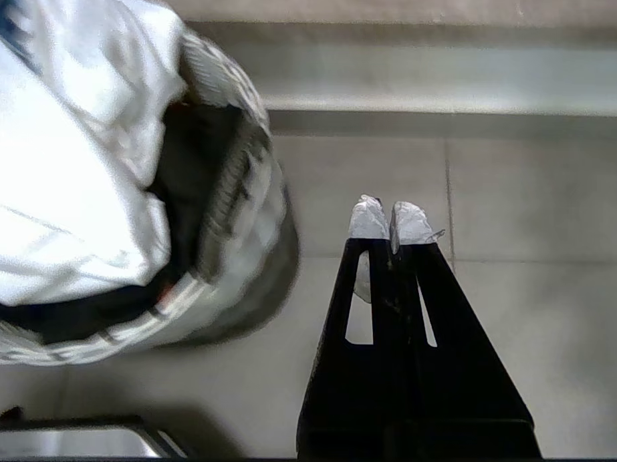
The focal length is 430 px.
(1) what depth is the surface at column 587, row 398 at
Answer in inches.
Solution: 23.0 in
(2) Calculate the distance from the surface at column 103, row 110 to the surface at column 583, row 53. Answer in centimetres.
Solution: 60.7 cm
